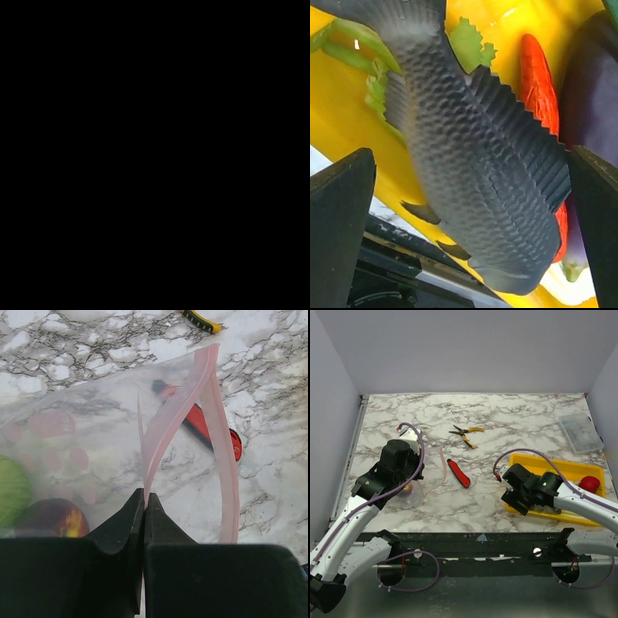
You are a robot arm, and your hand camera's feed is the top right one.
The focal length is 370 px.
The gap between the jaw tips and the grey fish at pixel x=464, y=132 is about 12 mm.
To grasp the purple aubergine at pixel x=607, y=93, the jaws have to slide right.
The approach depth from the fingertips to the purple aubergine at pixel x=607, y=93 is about 60 mm.
